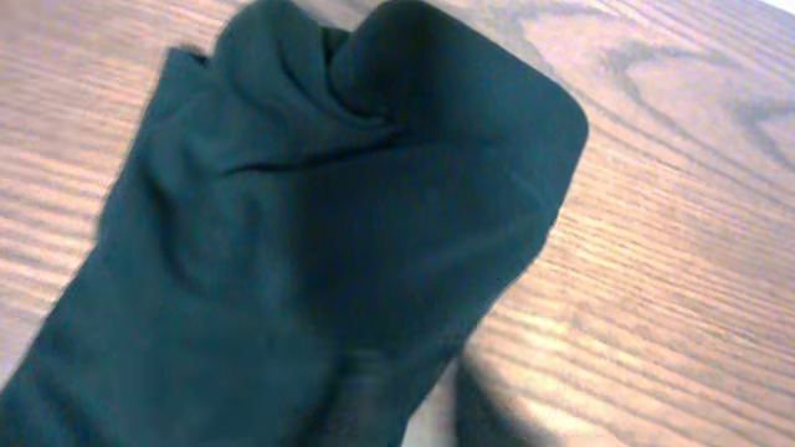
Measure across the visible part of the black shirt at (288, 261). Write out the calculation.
Physical span ≈ 20.7 cm
Edges: (118, 178), (462, 347)
Span in the image = √((462 - 118)² + (347 - 178)²) = 383 px
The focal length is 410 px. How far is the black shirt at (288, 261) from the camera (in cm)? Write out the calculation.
Distance = focal length × physical span / span in the image = 410 × 20.7 / 383 = 22.2 cm
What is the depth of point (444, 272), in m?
0.23
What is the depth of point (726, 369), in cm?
26.5
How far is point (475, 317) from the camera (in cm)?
23.4
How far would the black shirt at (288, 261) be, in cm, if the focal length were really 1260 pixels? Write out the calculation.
Distance = focal length × physical span / span in the image = 1260 × 20.7 / 383 = 68.1 cm
